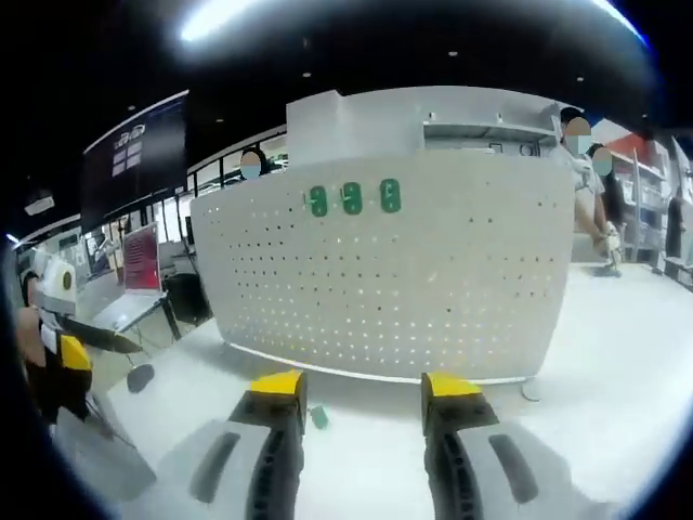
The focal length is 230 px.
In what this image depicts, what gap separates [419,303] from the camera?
1.039ft

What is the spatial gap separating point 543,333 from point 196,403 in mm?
630

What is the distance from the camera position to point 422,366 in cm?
34.8

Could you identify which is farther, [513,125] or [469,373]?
[513,125]

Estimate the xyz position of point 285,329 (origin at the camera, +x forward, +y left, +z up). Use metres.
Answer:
(0.410, 0.144, -0.122)

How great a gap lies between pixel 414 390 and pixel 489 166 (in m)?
0.365

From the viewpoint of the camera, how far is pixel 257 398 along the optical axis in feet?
0.234

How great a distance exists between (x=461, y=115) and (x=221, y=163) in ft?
14.753

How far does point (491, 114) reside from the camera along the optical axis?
197.0 centimetres

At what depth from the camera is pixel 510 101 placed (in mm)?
1810

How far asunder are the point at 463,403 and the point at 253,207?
38.7cm

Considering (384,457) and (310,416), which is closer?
(384,457)

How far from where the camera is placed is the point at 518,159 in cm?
22.0

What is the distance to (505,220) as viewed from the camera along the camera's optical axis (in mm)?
249

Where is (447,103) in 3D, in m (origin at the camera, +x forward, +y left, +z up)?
(2.087, -1.042, 1.948)

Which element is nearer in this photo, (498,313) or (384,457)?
(384,457)

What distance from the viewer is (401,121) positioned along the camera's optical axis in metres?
2.322

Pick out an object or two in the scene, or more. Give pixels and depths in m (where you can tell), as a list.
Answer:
- monitor (141, 260)
- white perforated mounting plate (401, 271): 0.311 m
